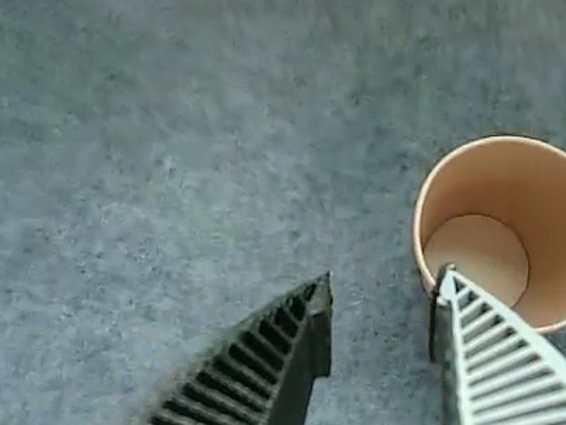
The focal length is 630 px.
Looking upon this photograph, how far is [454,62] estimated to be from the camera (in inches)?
13.32

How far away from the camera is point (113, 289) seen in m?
0.330

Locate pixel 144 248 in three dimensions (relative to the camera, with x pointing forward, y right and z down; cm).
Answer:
(33.4, -7.0, 1.8)

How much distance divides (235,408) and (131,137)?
27.3cm

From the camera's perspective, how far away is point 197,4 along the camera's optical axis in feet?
1.205

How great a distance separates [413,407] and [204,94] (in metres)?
0.195

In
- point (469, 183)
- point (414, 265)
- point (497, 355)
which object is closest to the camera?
point (497, 355)

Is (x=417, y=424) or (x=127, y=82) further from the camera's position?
(x=127, y=82)

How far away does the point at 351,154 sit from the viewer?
1.095 ft

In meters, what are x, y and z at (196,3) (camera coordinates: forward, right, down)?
(0.367, -0.049, -0.119)

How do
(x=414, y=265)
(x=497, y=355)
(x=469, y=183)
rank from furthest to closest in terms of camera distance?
1. (x=414, y=265)
2. (x=469, y=183)
3. (x=497, y=355)

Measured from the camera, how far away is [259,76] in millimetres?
351

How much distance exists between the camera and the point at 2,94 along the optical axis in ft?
1.204

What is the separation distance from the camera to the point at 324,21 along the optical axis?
1.161ft

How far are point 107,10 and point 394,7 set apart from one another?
0.164 m

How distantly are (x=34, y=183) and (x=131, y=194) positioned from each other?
0.172 ft

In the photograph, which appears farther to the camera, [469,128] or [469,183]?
[469,128]

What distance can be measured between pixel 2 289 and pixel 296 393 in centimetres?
26.3

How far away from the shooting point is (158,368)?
0.318 metres

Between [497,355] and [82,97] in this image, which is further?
[82,97]

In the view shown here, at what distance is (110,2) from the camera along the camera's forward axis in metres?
0.375

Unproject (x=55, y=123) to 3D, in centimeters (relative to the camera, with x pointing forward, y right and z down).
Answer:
(35.9, -12.2, -4.9)

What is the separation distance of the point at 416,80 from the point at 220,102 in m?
0.107
